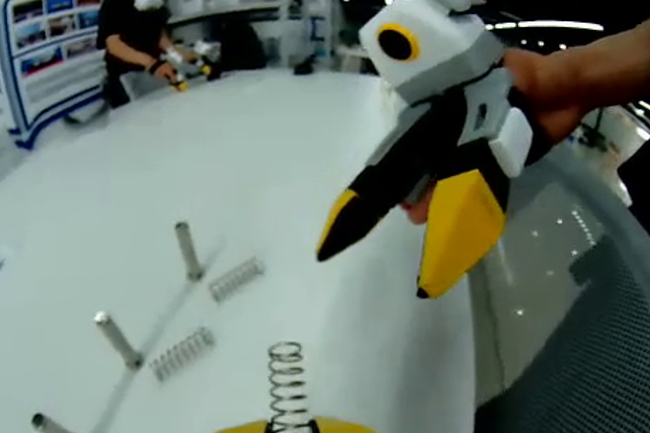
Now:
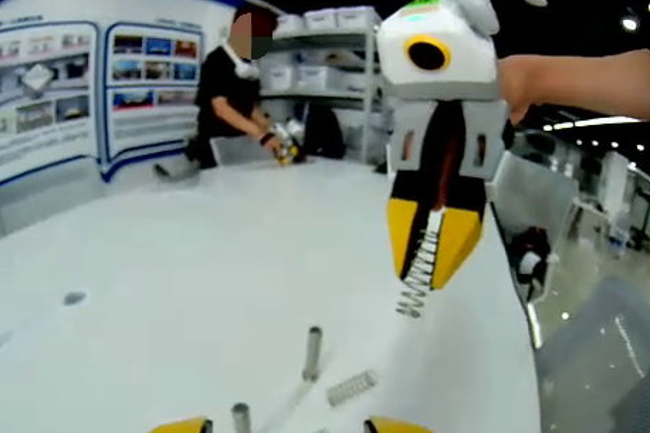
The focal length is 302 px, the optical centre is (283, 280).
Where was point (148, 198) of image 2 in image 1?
[61, 150]
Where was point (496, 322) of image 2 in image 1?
hidden
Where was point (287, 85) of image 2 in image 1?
[198, 8]
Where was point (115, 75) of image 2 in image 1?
[20, 44]
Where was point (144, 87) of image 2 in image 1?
[50, 45]
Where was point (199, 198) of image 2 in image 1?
[108, 135]
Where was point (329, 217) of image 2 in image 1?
[235, 122]
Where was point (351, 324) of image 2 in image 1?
[241, 217]
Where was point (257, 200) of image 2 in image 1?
[163, 122]
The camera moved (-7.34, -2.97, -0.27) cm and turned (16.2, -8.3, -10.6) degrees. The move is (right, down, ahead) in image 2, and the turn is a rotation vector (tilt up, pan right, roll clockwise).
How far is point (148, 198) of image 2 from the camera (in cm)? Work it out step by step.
In image 1: (61, 150)
Lens distortion: too large to triangulate
Depth ≈ 84.0 cm
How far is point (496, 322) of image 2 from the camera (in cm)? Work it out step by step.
In image 1: hidden, so can't triangulate
Depth ≈ 34.6 cm
